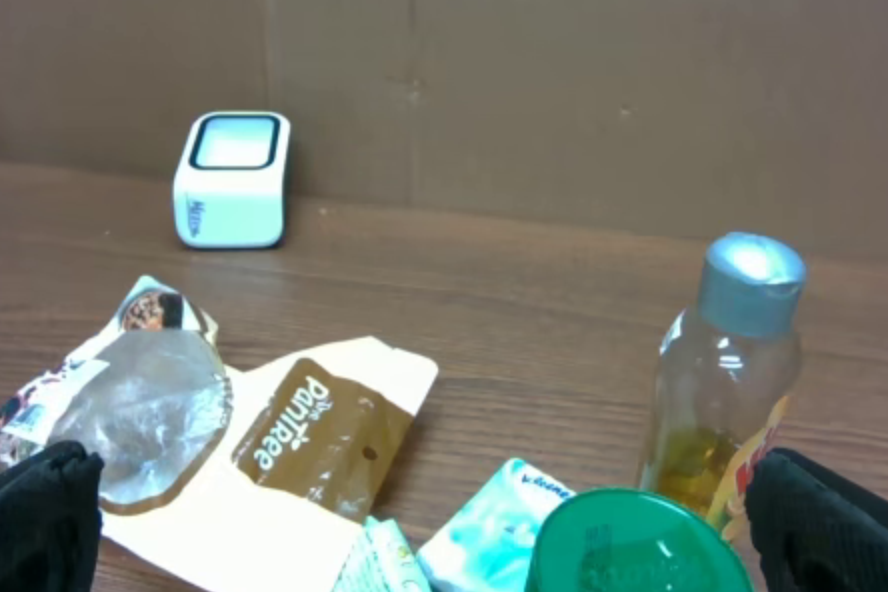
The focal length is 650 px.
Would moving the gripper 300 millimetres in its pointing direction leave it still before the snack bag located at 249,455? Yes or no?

No.

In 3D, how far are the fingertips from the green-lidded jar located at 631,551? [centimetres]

13.8

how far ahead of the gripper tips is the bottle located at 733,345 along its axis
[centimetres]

11.3

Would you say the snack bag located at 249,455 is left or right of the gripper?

left

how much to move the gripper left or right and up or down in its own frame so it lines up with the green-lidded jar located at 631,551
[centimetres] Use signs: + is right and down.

5.9, 10.1

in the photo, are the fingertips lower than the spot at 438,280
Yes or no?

Yes.

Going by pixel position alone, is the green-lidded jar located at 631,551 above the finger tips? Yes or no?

No.

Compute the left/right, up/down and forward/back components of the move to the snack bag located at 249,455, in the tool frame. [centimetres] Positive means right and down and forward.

-8.3, 12.8, 14.3

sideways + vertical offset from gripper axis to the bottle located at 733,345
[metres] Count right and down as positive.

0.098, 0.052

